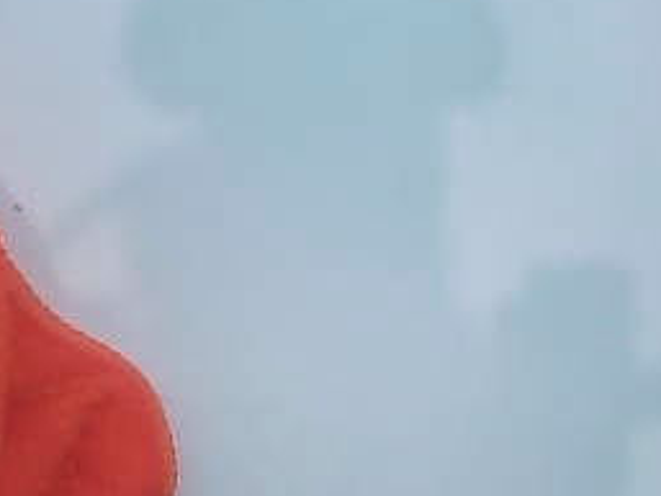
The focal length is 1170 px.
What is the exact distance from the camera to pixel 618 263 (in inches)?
12.73

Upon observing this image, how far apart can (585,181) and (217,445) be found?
123 mm

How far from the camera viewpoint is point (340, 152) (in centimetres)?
28.9

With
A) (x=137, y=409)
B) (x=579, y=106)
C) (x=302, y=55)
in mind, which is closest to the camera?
(x=137, y=409)

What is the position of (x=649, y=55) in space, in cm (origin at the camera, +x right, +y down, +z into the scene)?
(8.9, -5.4, 32.5)

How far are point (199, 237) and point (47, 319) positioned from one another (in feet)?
0.134

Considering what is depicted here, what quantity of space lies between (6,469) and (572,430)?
0.520 feet

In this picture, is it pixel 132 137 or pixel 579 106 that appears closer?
pixel 132 137

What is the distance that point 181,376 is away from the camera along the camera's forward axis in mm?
276

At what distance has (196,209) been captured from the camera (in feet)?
0.904

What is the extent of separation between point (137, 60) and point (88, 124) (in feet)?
0.060

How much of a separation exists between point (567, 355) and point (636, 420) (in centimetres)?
3.1

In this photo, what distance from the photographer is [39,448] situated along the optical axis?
0.232 metres

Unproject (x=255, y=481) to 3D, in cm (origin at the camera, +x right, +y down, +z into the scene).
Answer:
(-1.8, 5.7, 28.4)

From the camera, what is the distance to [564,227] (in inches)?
12.44

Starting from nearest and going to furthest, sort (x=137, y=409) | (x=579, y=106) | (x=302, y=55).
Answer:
1. (x=137, y=409)
2. (x=302, y=55)
3. (x=579, y=106)

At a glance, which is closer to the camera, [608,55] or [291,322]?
[291,322]

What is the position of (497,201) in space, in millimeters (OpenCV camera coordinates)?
(44, -12, 307)

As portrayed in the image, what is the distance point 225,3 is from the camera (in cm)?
27.6

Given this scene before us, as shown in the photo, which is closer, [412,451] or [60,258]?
[60,258]

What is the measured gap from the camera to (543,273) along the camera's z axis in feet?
1.030

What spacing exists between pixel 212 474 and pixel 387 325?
5.7 cm

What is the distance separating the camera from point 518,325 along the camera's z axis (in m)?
0.311
